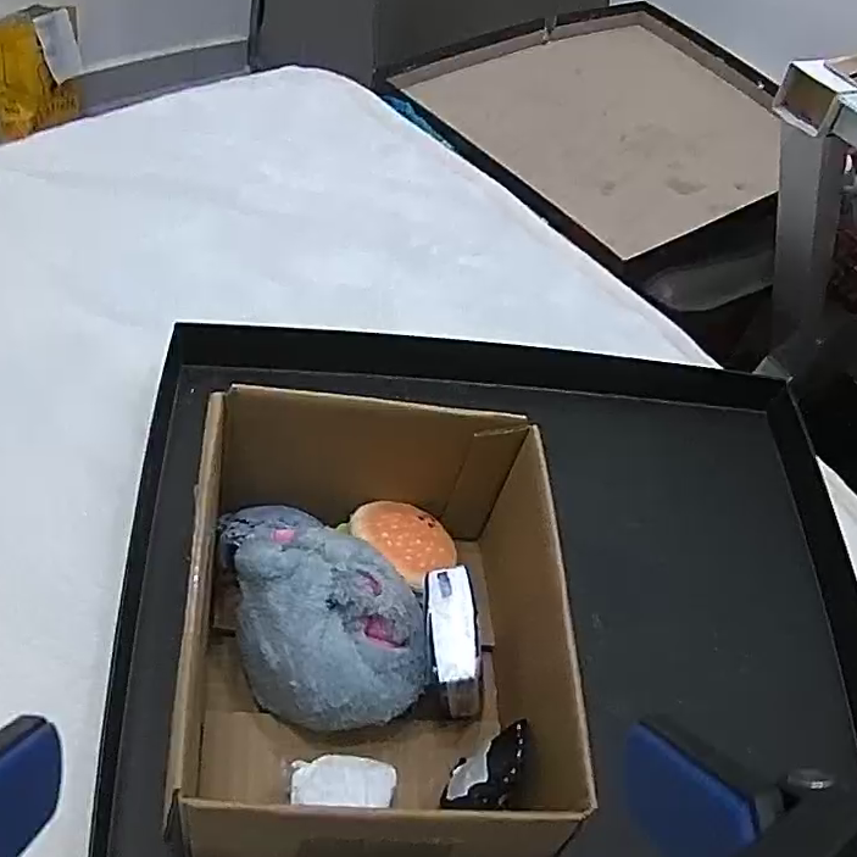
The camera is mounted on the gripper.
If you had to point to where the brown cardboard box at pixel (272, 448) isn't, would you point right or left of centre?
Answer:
right
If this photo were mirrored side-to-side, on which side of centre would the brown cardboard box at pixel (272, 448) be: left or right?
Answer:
right
